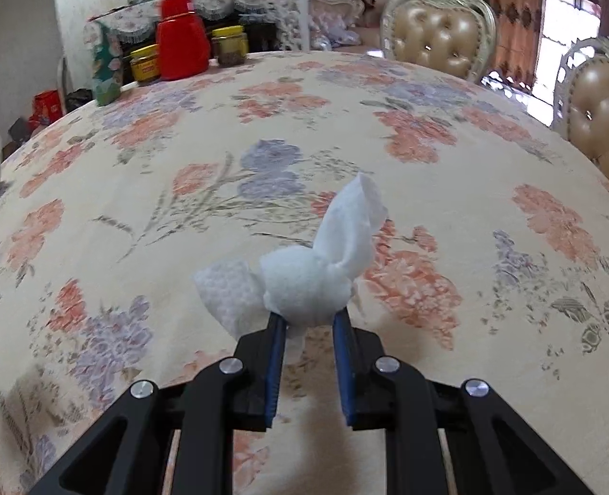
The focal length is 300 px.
### How much distance separates the camera from the crumpled white tissue at x=311, y=282?
Options: 79.5 centimeters | 20.9 centimeters | 10.7 centimeters | 40.7 centimeters
10.7 centimeters

### depth of the spot at x=427, y=273
Options: 34.2 centimeters | 17.6 centimeters | 9.0 centimeters | 4.7 centimeters
17.6 centimeters

### The spot at x=475, y=50 or the spot at x=167, y=206, farther from camera?
Options: the spot at x=167, y=206 | the spot at x=475, y=50
the spot at x=475, y=50

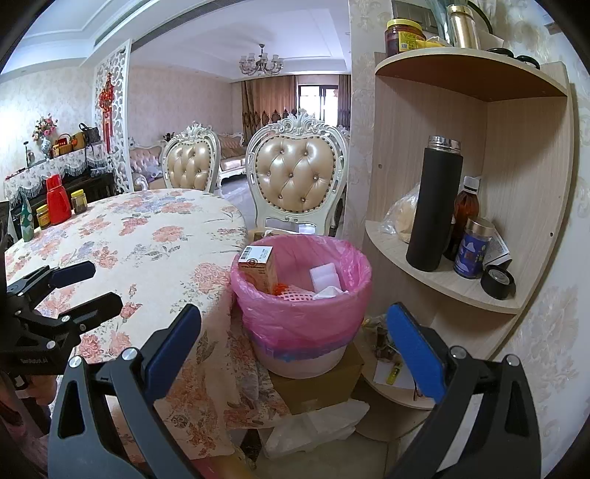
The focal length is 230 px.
### How much distance separates the camera from the orange carton at x=258, y=269?
Options: 37.8 centimeters | 54.9 centimeters
37.8 centimeters

### depth of the spot at x=153, y=104
Options: 141.5 centimeters | 69.9 centimeters | 286.3 centimeters
286.3 centimeters

### The cardboard box at x=317, y=383 or the corner shelf at x=443, y=287, farther from camera?
Options: the corner shelf | the cardboard box
the cardboard box

